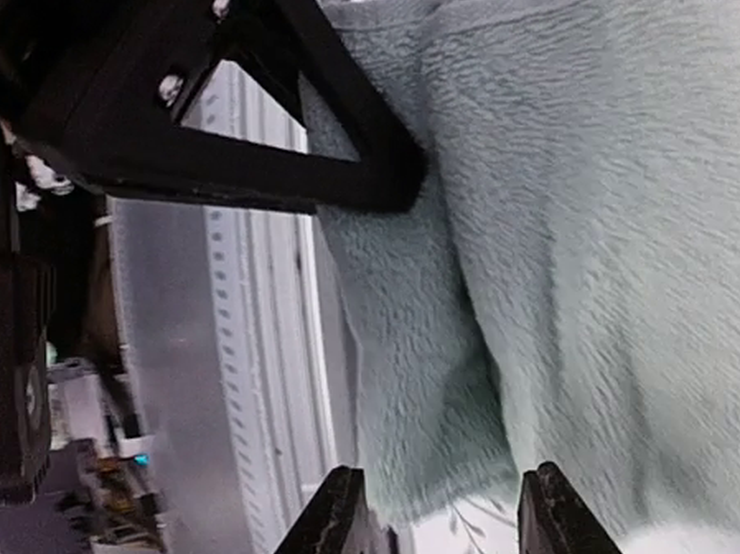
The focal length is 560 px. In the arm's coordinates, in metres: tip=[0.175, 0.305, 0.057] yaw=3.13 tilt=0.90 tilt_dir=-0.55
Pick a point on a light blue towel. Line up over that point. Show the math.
Light blue towel: pixel (669, 274)
Where the gripper would land: (572, 421)
Error right in the picture ~ 0.023 m
Error up in the picture ~ 0.036 m
Picture right, in the arm's axes = (cos(yaw), sin(yaw)) = (cos(3.13), sin(3.13)) = (-1.000, 0.012)
Picture up, in the arm's axes = (-sin(yaw), cos(yaw)) = (-0.012, -1.000)
Move = error right * picture right + error up * picture up = 0.023 * (-1.000, 0.012) + 0.036 * (-0.012, -1.000) = (-0.023, -0.036) m
Goal = tip + move = (0.175, 0.305) + (-0.023, -0.036) = (0.152, 0.269) m
Distance to move = sqrt((-0.023)**2 + (-0.036)**2) = 0.043 m
Lined up before the move (within 0.02 m)? 0.043 >= 0.02, so no
